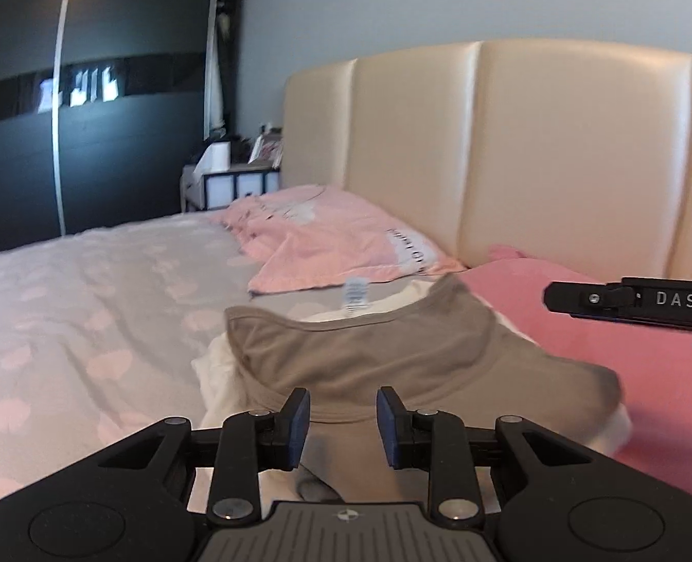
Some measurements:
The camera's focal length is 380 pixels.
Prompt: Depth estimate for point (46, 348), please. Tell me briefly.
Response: Roughly 464 millimeters from the viewpoint.

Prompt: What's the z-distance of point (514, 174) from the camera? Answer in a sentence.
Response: Its depth is about 703 millimeters.

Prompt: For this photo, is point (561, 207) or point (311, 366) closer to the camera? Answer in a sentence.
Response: That would be point (311, 366).

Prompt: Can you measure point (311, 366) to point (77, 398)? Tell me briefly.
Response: Roughly 357 millimeters in a straight line.

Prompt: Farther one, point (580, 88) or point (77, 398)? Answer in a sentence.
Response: Point (580, 88) sits farther back.

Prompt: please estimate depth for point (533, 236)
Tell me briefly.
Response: 693 millimeters, roughly.

